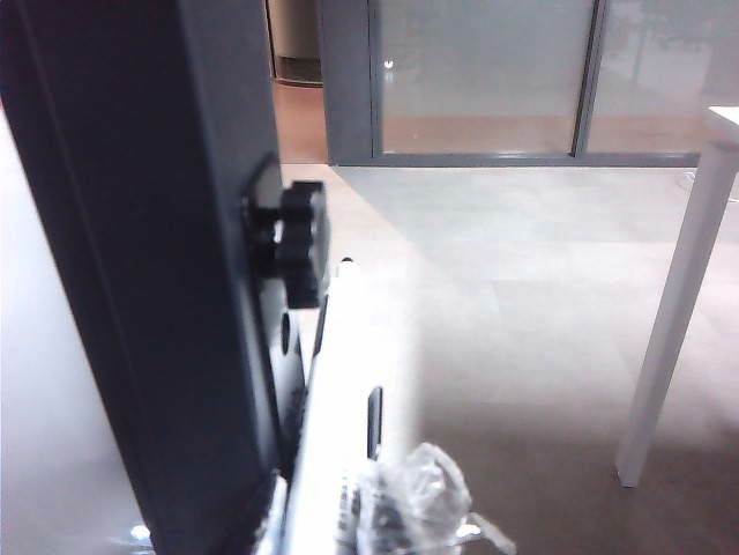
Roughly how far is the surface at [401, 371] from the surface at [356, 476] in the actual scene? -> 124cm
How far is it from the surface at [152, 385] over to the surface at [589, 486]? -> 114cm
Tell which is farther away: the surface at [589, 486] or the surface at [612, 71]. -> The surface at [612, 71]
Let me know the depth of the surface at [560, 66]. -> 215cm
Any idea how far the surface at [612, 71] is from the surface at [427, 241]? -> 108cm
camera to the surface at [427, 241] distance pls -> 190cm
